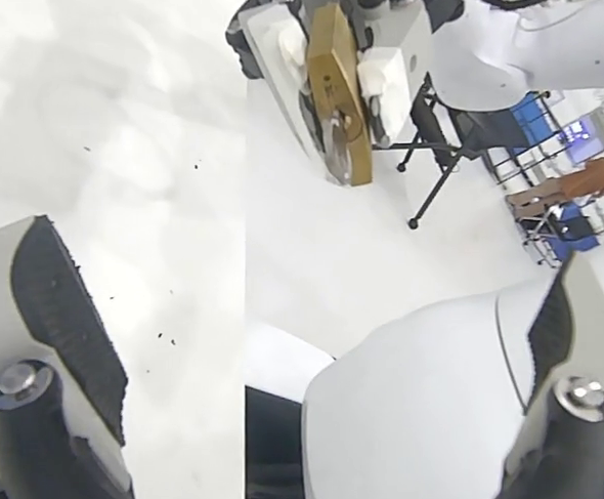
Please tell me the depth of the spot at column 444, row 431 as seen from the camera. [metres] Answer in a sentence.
The spot at column 444, row 431 has a depth from the camera of 0.342 metres.
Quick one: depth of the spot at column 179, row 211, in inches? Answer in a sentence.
The spot at column 179, row 211 is at a depth of 13.9 inches.
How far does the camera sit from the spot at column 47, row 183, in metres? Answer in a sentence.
Along the camera's viewing axis, the spot at column 47, row 183 is 0.274 metres out.
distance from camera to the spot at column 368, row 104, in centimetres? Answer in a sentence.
In this image, the depth of the spot at column 368, row 104 is roughly 13.9 centimetres.
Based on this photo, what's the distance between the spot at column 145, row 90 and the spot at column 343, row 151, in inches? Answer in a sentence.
The spot at column 145, row 90 and the spot at column 343, row 151 are 11.4 inches apart.
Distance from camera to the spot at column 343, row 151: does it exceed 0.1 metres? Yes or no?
Yes
